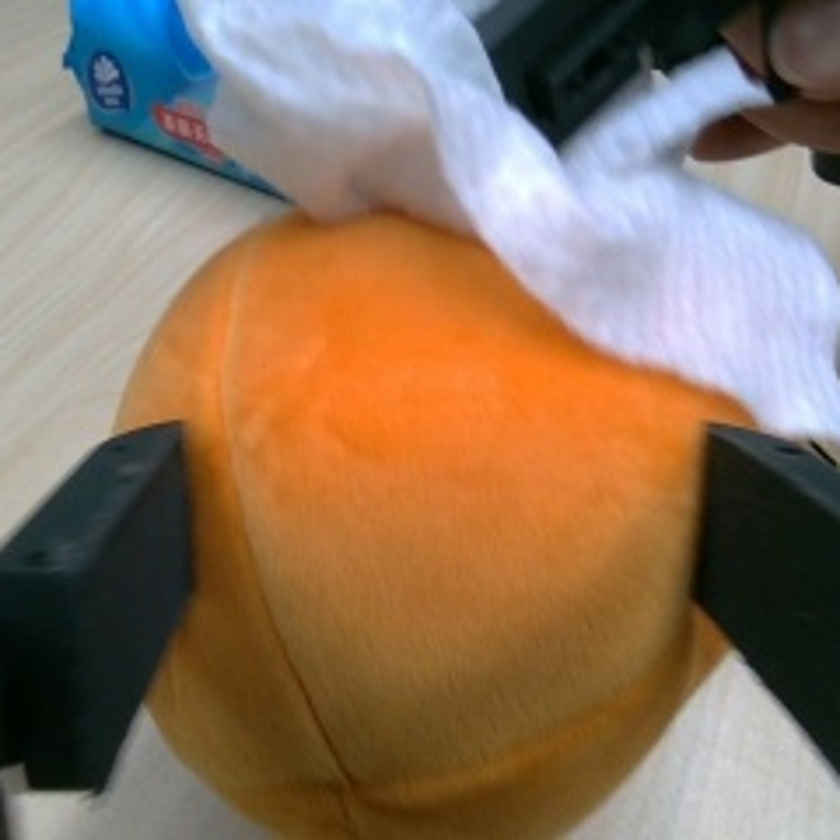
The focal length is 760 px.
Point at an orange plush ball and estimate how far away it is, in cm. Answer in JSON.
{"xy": [442, 649], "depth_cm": 8.1}
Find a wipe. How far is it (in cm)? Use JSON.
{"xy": [362, 113], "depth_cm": 10.4}
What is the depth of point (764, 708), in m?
0.172
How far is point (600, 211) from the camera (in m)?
0.108
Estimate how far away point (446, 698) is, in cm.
8.1
